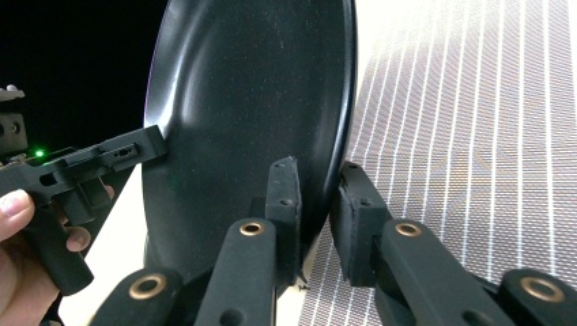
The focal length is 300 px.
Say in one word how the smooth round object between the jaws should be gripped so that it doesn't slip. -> Firmly
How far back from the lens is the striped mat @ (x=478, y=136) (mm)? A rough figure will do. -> About 196 mm from the camera.
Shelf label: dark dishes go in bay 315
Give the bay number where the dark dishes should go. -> The dark dishes should go in bay 315.
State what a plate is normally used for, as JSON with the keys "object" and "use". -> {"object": "plate", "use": "serving food"}
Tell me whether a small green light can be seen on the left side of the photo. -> Yes, a small green light is visible on the left.
